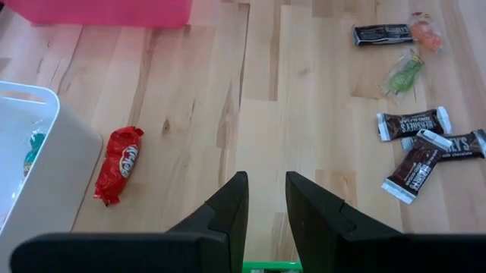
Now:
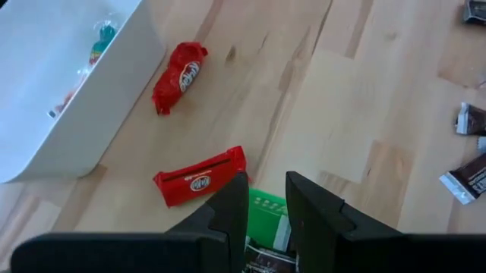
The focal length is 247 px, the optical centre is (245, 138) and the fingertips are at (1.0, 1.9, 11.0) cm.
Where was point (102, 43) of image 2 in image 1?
[34, 152]
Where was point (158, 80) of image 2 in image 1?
[99, 174]
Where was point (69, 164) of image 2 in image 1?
out of view
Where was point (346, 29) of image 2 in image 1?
[263, 76]
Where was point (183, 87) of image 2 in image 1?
[125, 173]
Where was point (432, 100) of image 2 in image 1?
[353, 118]
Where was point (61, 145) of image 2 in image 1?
out of view
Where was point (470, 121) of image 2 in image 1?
[389, 128]
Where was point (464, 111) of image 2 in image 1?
[381, 121]
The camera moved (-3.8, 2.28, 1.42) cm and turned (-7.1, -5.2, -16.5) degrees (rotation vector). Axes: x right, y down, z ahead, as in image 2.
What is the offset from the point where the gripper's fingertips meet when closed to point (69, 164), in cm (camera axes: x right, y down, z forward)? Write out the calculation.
In image 1: out of view, so can't triangulate
Depth ≈ 20.8 cm
Right of the camera ≈ -15.0 cm
Down from the camera ≈ 2.2 cm
From the fingertips = (right, down, depth) - fingertips = (-15.0, 2.2, 20.8) - (1.0, 1.9, 11.0) = (-16.0, 0.3, 9.8) cm
Between the fingers? no
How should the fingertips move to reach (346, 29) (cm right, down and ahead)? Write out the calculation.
In image 1: (263, 76)
Lens distortion: small
Without the rotation = (263, 76) rotated by (7.1, 5.2, 16.5) degrees = (309, 53)
Disparity in x = 309 - 346 = -37 px
Pixels from centre = 309 - 245 = 64 px
Depth = (focal length × move right - pixels from centre × move ahead) / disparity = (247 × (-3.8) - 64 × 1.42) / (-37) = (-938.6 - 90.88) / (-37) = -1029.48 / (-37) = 27.8 cm
Right of the camera ≈ 11.5 cm
Down from the camera ≈ -12.4 cm
From the fingertips = (right, down, depth) - fingertips = (11.5, -12.4, 27.8) - (1.0, 1.9, 11.0) = (10.5, -14.3, 16.8) cm
Between the fingers? no
